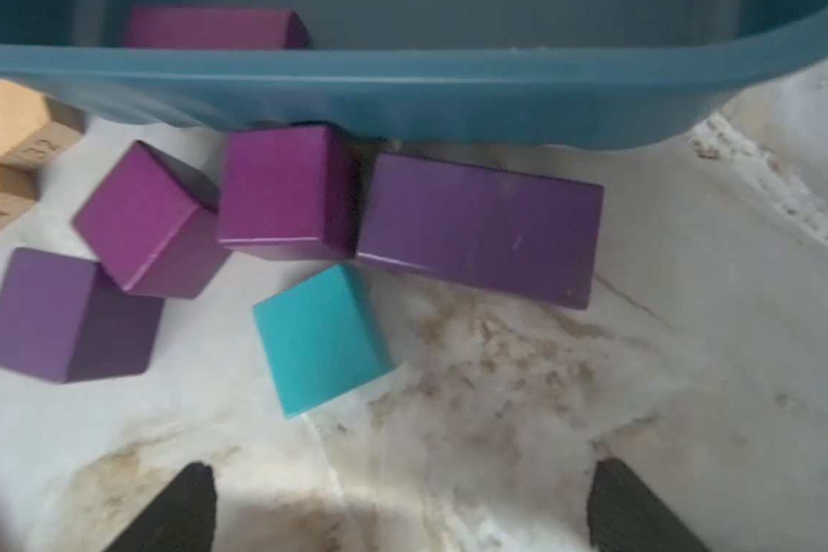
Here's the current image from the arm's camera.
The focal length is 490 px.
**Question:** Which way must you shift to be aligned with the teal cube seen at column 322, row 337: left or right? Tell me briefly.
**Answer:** Left.

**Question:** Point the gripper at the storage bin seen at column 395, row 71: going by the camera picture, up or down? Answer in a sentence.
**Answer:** Camera frame says up.

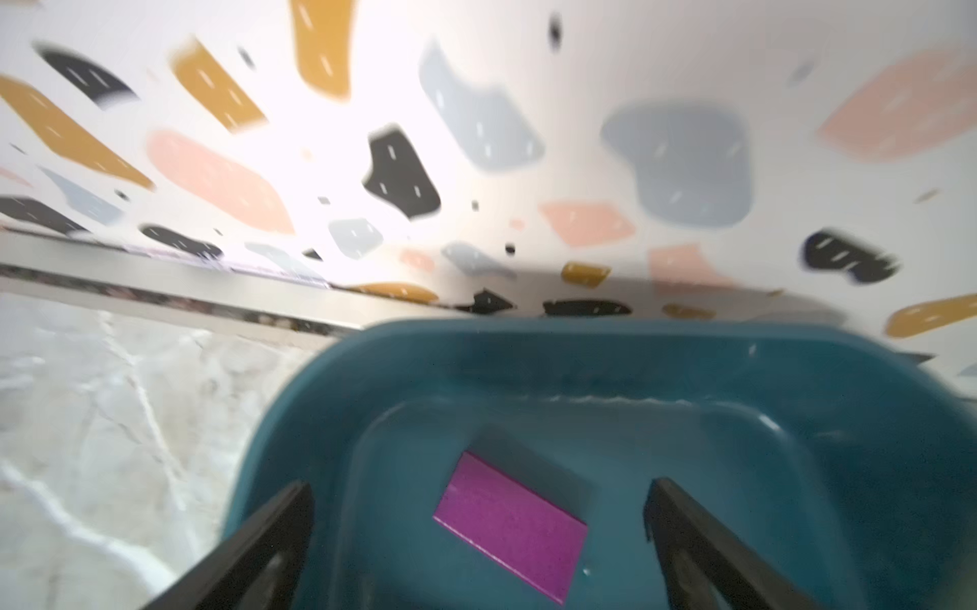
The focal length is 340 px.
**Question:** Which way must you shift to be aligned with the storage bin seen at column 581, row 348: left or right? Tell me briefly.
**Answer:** Right.

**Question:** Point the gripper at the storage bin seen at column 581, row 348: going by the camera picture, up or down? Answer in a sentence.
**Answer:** Camera frame says up.

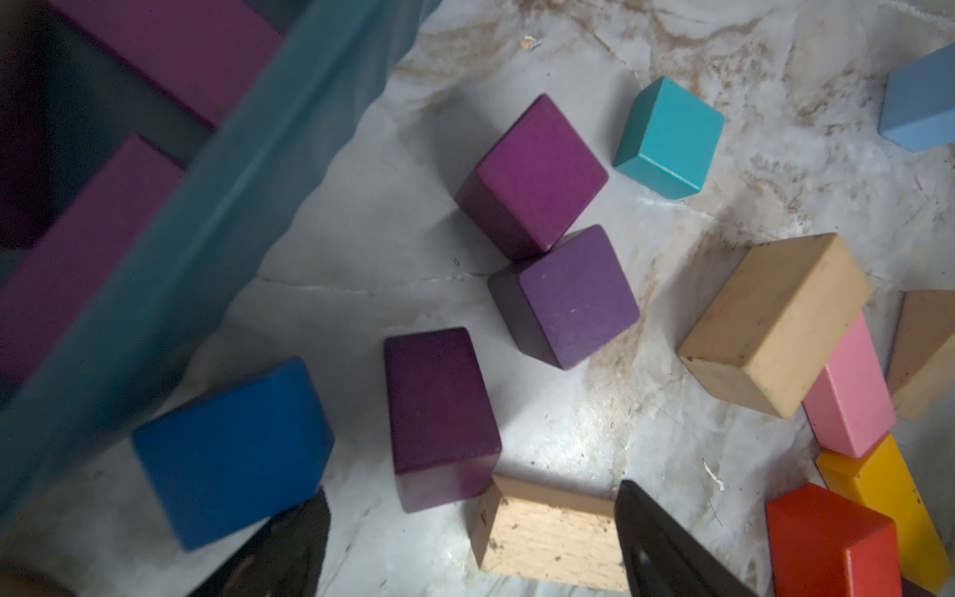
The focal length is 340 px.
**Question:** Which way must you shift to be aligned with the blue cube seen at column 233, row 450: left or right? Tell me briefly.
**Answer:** Left.

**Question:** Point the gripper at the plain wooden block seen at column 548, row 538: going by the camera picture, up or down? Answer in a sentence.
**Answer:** Camera frame says down.

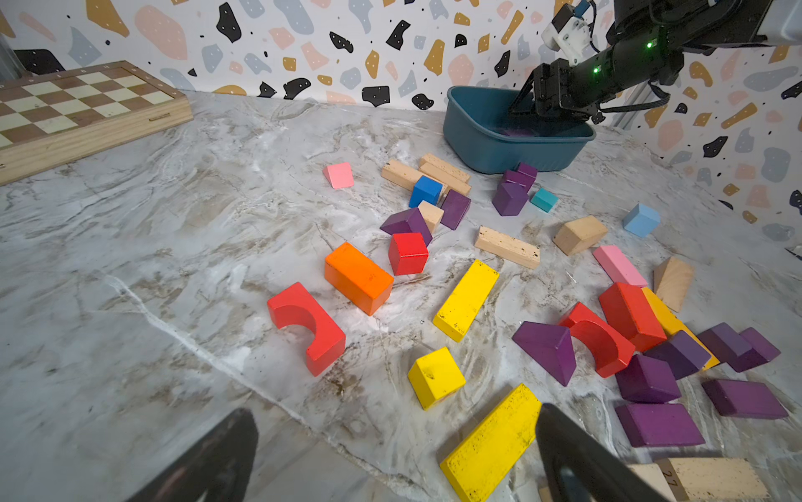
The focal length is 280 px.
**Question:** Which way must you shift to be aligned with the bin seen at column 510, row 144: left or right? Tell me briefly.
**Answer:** Right.

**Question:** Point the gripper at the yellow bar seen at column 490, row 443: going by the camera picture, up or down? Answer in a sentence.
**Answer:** Camera frame says down.

